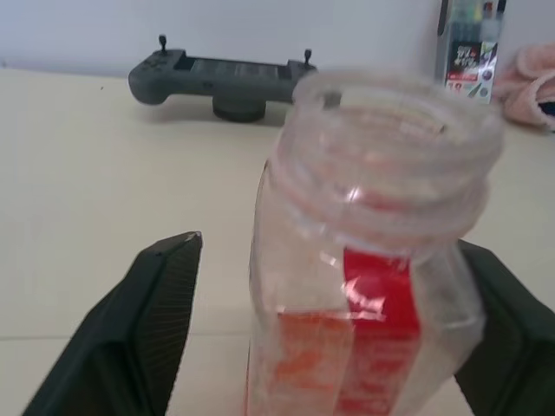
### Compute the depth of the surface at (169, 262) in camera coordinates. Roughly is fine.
8 cm

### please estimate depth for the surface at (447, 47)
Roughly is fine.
43 cm

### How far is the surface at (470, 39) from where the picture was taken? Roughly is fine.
43 cm

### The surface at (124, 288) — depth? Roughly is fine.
7 cm

